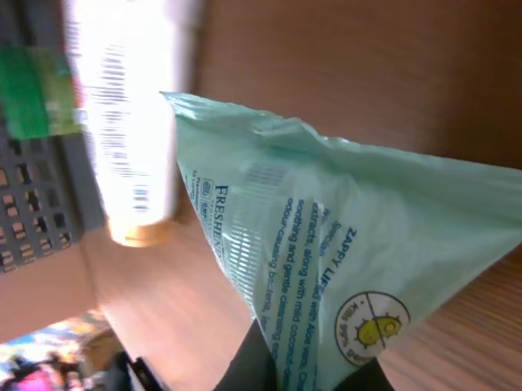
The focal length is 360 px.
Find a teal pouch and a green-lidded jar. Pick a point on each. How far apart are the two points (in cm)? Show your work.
Teal pouch: at (356, 228), depth ≈ 7.2 cm
Green-lidded jar: at (29, 70), depth ≈ 25.1 cm
Offset across the image ≈ 22.3 cm
Depth offset = 25.1 − 7.2 = 17.9 cm
Total distance = √(offset across the image² + depth offset²) = √(22.3² + 17.9²) = 28.6 cm
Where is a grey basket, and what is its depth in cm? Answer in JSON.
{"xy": [11, 224], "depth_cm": 44.5}
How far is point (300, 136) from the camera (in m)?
0.087
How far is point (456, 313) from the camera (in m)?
0.120
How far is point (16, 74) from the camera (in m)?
0.247
